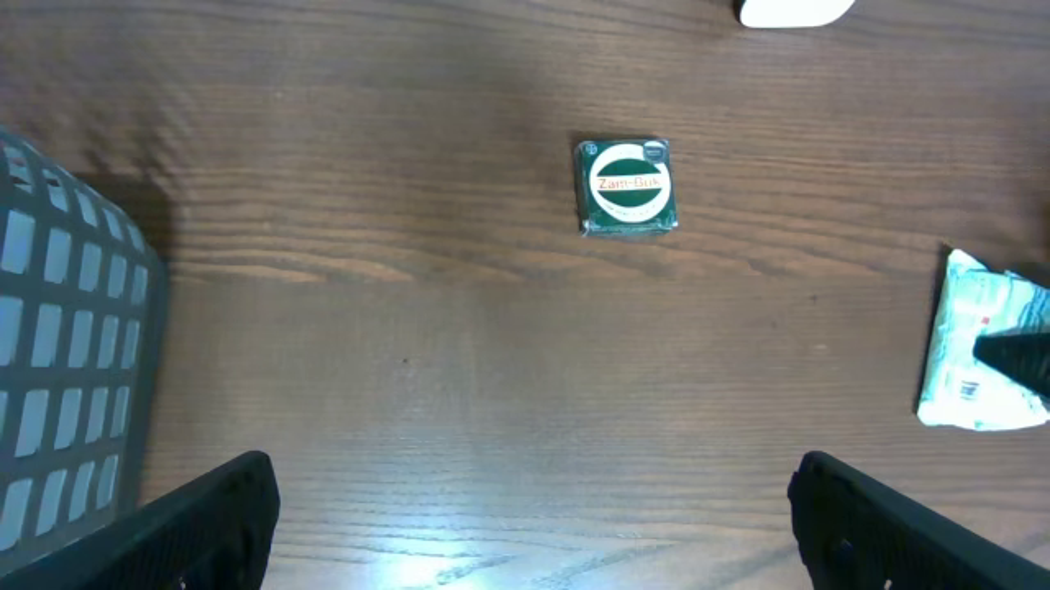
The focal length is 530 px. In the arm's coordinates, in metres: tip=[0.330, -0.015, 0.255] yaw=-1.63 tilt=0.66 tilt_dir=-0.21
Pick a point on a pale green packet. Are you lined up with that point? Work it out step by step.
Pale green packet: pixel (993, 302)
Spot straight below the gripper: (483, 422)
Offset right in the image: about 0.363 m
Offset up in the image: about 0.085 m
Image right, in the arm's axes = (cos(yaw), sin(yaw)) = (cos(-1.63), sin(-1.63)) = (-0.059, -0.998)
Image up, in the arm's axes = (-sin(yaw), cos(yaw)) = (0.998, -0.059)
Move = offset right * image right + offset up * image up = 0.363 * (-0.059, -0.998) + 0.085 * (0.998, -0.059) = (0.063, -0.367) m
Target = tip + move = (0.330, -0.015) + (0.063, -0.367) = (0.393, -0.382) m
Length of the move = sqrt(0.063^2 + (-0.367)^2) = 0.372 m
Lined up (within 0.02 m)? 0.372 >= 0.02, so no
